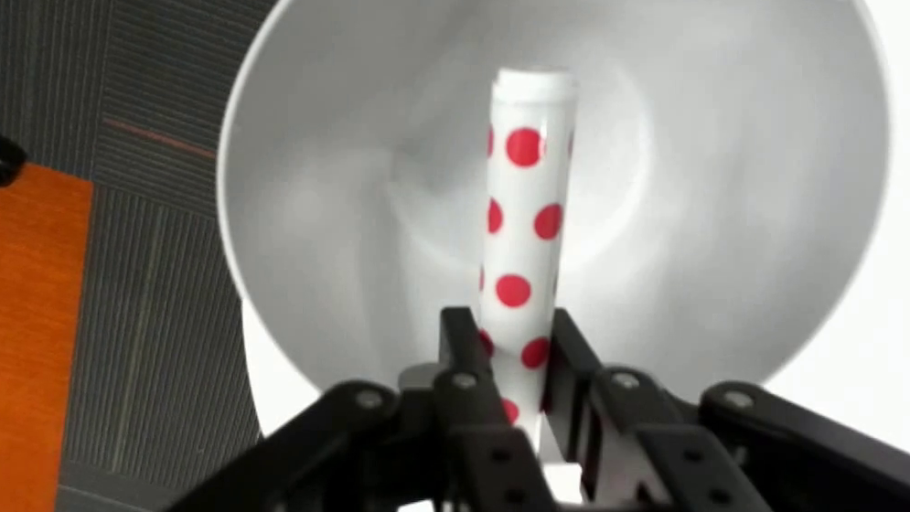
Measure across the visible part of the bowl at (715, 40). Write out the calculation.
Physical size ~ 16.8 cm
Edges: (218, 173), (885, 173)
Size in pixels = 885 - 218 = 667 px
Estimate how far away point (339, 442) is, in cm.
10.7
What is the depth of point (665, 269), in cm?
22.9
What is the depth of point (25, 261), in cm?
112.6
